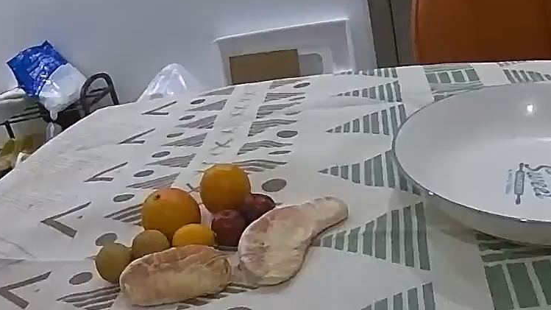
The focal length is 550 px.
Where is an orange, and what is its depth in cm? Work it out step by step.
Location: (226, 182)
Edges: (200, 193), (249, 181)
Apparent size = √((249 - 200)² + (193 - 181)²) = 50 px
Physical size ≈ 3.6 cm
Distance from the camera = focal length · physical size / apparent size = 550 · 3.6 / 50 = 39.6 cm
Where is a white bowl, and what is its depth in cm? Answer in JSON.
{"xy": [541, 163], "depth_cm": 36.2}
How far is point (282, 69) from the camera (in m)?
1.824
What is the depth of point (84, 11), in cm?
190.9
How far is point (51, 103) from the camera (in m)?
1.889
